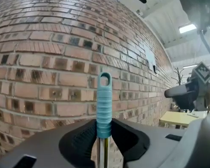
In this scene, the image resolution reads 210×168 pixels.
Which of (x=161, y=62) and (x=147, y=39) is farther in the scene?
(x=161, y=62)

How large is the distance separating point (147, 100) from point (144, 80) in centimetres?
19.0

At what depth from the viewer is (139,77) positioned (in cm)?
45.7

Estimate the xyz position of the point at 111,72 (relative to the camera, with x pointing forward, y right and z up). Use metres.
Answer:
(0.327, 0.032, 0.062)

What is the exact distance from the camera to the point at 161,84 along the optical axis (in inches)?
30.86

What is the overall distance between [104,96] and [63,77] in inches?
8.02

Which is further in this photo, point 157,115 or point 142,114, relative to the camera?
point 157,115

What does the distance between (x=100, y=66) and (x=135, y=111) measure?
15.01 inches

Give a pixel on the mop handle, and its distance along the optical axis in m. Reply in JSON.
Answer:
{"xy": [103, 100], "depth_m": 0.094}

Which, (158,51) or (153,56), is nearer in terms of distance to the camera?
(153,56)

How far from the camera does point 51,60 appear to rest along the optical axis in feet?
0.650

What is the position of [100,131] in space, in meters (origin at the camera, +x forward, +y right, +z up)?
(0.086, -0.008, -0.073)

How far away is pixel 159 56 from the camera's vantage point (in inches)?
36.82

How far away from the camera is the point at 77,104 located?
0.770 ft

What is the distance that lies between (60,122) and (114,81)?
0.302m

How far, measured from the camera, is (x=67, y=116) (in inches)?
8.23

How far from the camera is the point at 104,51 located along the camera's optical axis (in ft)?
1.052

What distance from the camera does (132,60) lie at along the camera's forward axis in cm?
43.4
